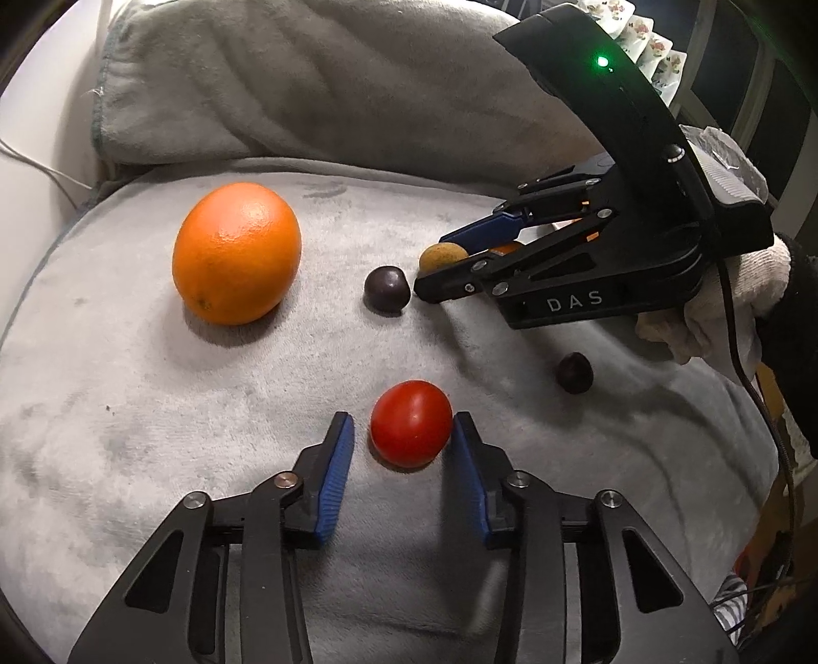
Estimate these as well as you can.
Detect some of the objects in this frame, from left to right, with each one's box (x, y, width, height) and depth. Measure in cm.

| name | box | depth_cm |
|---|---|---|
| orange fruit | [172, 182, 129, 143] | 10.8 |
| dark purple round fruit | [364, 266, 47, 48] | 15.6 |
| red cherry tomato | [370, 380, 82, 88] | 10.5 |
| dark purple round fruit | [556, 352, 38, 42] | 15.3 |

